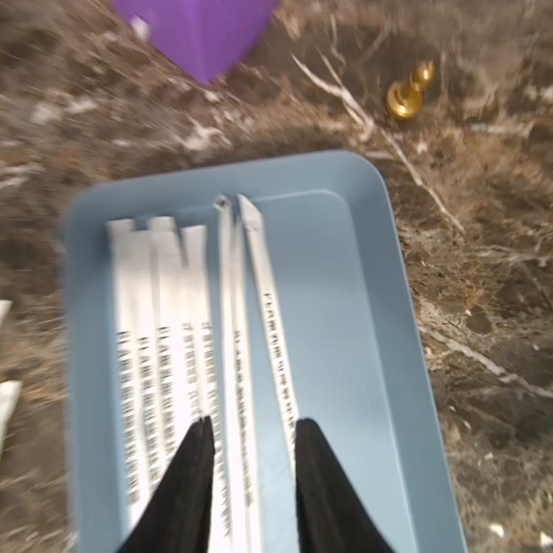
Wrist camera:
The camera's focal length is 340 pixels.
Q: Shift needed to aim at the purple metronome at (195,1), excluding any forward motion? Report lengths in m.
A: 0.029 meters to the left, then 0.114 meters up
Q: Forward distance along the gripper's axis, fingertips to the purple metronome at (195,1)? Report lengths in m.
A: Approximately 0.172 meters
